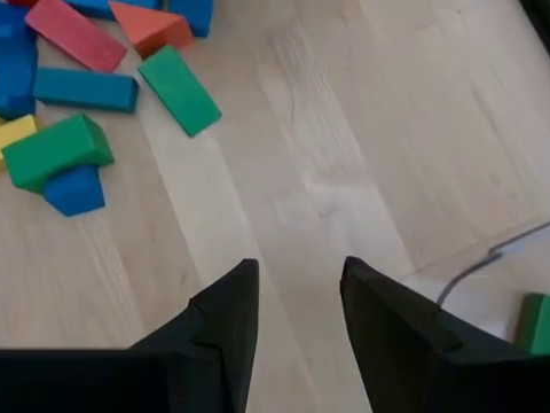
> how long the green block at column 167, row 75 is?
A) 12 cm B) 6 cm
B
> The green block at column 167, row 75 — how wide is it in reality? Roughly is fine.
3 cm
